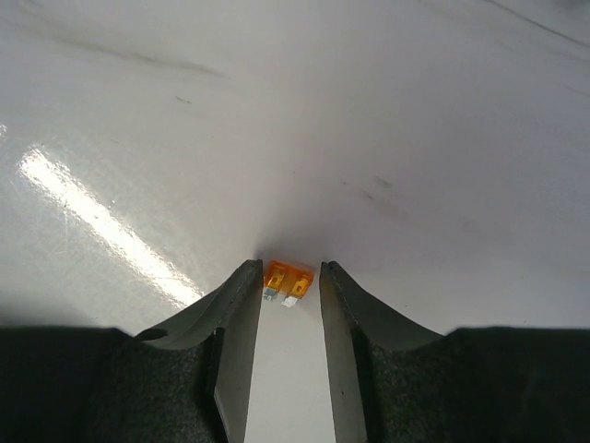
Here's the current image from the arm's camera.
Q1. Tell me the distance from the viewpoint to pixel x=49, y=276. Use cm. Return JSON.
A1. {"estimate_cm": 15.0}

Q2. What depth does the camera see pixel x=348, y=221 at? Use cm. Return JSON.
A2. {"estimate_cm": 14.3}

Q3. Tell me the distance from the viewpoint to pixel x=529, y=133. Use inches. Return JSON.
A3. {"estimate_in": 5.1}

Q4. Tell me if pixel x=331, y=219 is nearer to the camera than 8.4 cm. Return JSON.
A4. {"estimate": false}

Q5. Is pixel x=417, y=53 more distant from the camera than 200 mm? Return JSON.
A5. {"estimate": false}

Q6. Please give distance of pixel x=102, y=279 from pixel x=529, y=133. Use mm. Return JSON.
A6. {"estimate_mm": 177}

